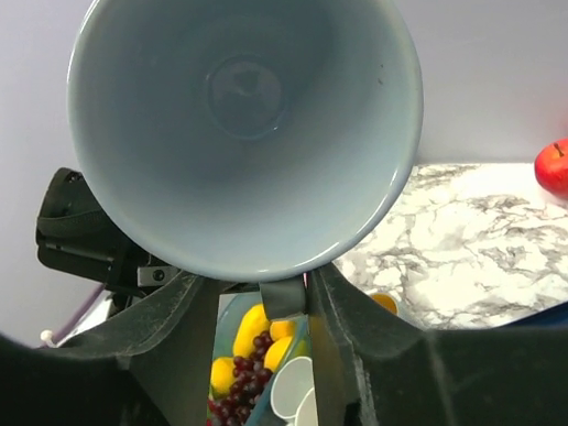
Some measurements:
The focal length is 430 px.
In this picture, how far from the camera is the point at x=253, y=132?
About 17.2cm from the camera.

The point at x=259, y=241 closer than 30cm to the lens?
Yes

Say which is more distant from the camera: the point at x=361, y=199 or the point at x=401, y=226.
The point at x=401, y=226 is further.

